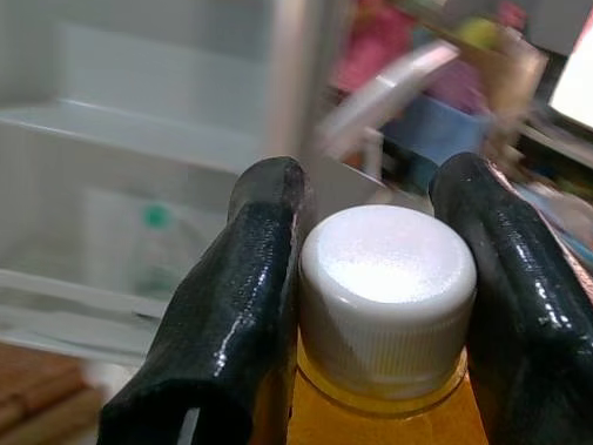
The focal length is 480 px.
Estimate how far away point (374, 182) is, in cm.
105.2
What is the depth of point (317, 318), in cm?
7.1
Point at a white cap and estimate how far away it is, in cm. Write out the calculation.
Pixel: (386, 274)
Endpoints: (383, 398), (390, 206)
Size in the image = sqrt((390 - 383)**2 + (398 - 206)**2) = 192 px
Real size ~ 3.1 cm
Distance from the camera = focal length * real size / size in the image = 480 * 3.1 / 192 = 7.8 cm
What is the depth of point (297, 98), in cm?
53.5
